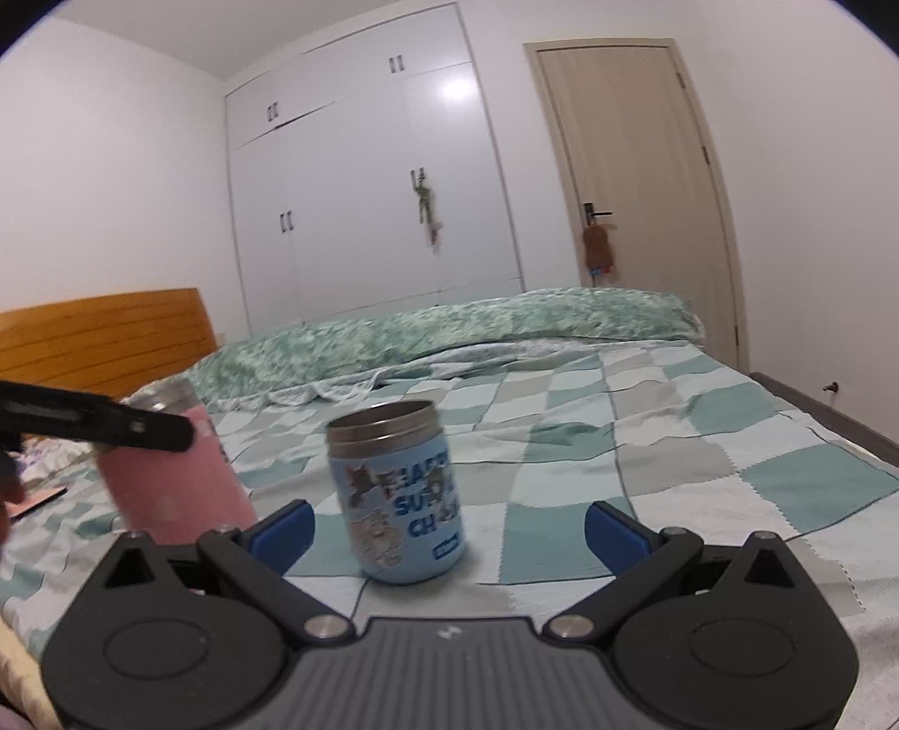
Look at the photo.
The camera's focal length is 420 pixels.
Determine the distance from the wooden headboard at (107, 332) to the blue printed cup at (402, 500). A rough figure will do. About 186 cm apart.
Could a parallel gripper set to 4 cm close around the blue printed cup? Reply YES or NO. NO
depth check: the wooden headboard vs the blue printed cup, which is farther The more distant is the wooden headboard.
